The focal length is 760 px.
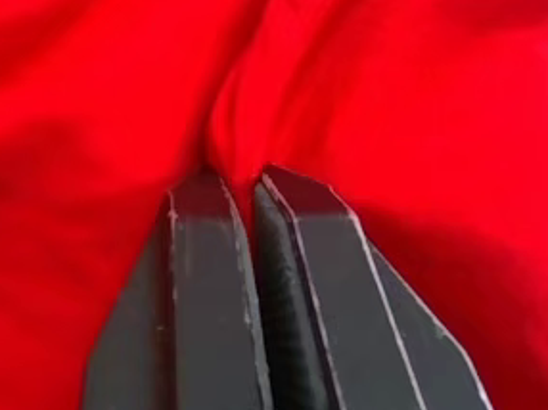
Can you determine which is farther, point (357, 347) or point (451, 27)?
point (451, 27)

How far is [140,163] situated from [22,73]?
2.0 cm

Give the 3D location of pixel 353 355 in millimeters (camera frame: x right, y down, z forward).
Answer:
(6, 12, 66)

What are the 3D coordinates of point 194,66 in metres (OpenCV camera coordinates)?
(-0.011, -0.019, 0.105)

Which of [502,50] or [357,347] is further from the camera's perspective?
[502,50]

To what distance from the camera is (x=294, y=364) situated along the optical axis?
0.07 m

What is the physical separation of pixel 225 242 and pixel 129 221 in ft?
0.08

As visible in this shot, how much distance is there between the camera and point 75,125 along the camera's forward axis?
9.6 centimetres

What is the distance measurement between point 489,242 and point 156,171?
0.04 m

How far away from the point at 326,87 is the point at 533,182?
0.03m

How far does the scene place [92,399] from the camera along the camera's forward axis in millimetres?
62

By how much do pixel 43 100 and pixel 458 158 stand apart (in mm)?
53

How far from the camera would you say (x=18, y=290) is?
91mm

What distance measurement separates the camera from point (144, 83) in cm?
10.2

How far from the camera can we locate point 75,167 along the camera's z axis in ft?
0.31

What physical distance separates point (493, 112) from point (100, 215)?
0.05 meters

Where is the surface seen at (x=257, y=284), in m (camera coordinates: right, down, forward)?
(-0.002, 0.008, 0.080)

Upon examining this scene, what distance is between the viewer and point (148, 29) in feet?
0.34

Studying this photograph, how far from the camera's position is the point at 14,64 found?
0.10 meters

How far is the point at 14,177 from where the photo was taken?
9.2 centimetres
